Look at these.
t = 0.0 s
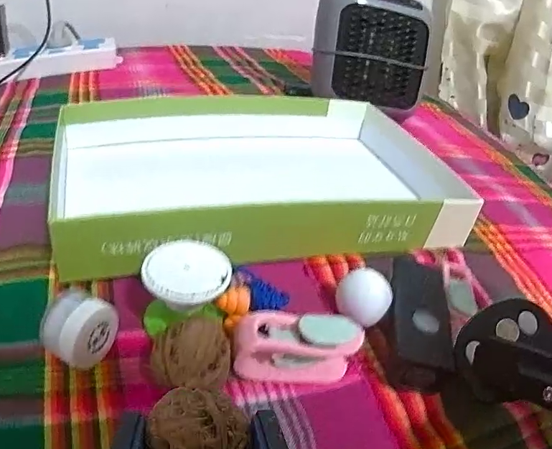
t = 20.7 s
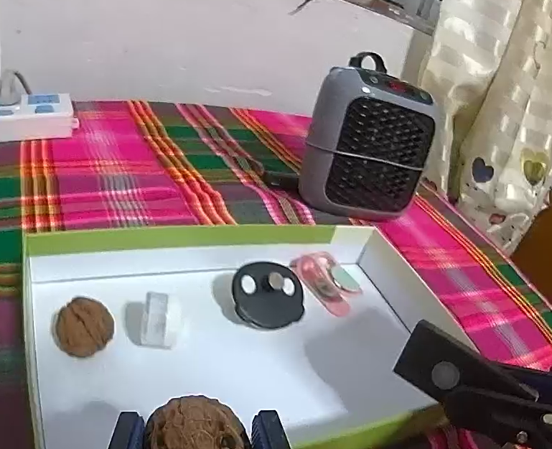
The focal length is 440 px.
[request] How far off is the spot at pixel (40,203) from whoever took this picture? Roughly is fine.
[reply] 29 centimetres
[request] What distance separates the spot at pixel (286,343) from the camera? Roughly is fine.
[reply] 25 centimetres
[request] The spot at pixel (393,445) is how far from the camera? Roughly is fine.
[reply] 21 centimetres
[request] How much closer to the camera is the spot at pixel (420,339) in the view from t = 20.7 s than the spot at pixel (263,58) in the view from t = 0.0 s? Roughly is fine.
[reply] 41 centimetres
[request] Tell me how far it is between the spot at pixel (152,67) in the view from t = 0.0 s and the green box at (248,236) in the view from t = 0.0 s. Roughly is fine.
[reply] 36 centimetres
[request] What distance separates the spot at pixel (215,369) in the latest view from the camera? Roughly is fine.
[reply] 22 centimetres
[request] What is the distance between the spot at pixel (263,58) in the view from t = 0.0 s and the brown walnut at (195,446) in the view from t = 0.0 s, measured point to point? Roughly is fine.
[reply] 57 centimetres
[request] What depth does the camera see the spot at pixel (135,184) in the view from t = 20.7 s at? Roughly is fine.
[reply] 35 centimetres
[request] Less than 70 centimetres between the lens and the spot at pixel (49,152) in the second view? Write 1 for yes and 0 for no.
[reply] 1
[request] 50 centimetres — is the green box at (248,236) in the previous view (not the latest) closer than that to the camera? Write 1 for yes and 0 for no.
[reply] 1
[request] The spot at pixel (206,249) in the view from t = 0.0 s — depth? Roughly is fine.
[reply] 17 centimetres
